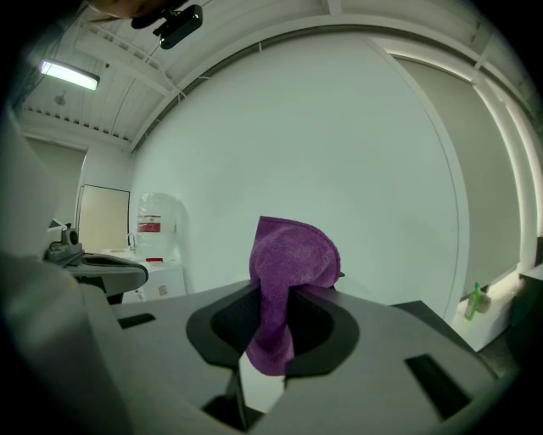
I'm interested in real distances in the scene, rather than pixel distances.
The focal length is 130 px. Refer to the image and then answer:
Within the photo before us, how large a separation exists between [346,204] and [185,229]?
3.135 feet

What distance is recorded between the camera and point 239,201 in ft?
2.02

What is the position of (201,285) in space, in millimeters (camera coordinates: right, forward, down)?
(-464, 702, 443)

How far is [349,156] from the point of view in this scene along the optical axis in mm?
443

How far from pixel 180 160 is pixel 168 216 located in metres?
0.50

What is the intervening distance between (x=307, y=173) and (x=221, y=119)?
0.75 metres

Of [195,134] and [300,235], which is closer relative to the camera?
[300,235]

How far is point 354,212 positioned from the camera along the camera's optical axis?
0.43 m

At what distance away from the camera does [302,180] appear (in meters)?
0.51

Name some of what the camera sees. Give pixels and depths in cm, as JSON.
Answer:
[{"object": "cloth", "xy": [283, 279], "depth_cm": 8.4}]

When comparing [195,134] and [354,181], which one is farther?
[195,134]

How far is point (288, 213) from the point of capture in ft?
1.71

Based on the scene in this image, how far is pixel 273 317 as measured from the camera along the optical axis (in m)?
0.08

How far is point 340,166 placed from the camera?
45.5 cm

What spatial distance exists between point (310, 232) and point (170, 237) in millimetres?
1021

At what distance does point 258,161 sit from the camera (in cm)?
59.3

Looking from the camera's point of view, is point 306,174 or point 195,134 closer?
point 306,174

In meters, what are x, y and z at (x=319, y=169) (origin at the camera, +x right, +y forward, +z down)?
(0.186, 0.486, -0.193)
